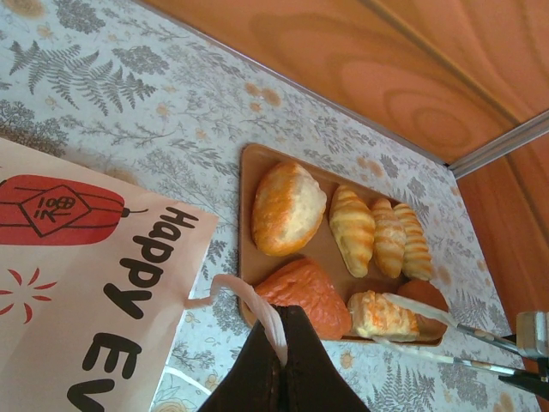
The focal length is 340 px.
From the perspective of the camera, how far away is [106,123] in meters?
0.385

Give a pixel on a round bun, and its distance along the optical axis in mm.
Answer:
(420, 293), 515 mm

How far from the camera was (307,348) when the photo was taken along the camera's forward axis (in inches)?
2.62

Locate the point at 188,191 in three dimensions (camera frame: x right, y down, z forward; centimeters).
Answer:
(-10.5, -1.6, 40.7)

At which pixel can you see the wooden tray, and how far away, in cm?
(247, 197), 44.7 cm

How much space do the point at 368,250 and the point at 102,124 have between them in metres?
0.390

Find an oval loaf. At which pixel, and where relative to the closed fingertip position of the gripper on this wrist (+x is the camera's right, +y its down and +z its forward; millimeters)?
[286,210], offset (13, -26, 312)

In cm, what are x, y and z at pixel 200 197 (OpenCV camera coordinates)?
(-9.2, -0.9, 41.3)

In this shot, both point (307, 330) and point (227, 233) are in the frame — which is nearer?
point (307, 330)

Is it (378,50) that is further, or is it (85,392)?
(378,50)

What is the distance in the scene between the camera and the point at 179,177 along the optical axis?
1.344ft

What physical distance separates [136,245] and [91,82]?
1.092 ft

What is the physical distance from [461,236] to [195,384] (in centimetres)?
69.7

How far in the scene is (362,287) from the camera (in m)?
0.502

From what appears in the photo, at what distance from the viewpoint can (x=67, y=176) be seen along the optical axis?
170 mm

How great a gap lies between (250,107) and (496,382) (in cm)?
65.1

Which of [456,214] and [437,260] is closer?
[437,260]

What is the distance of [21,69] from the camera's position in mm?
354

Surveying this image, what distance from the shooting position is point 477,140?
89.0 centimetres

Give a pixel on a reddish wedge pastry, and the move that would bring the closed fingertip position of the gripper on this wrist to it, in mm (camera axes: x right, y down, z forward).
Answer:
(304, 296), offset (32, 70, 281)

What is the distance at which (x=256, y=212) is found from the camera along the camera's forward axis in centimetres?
42.3

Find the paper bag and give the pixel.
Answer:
[87, 283]
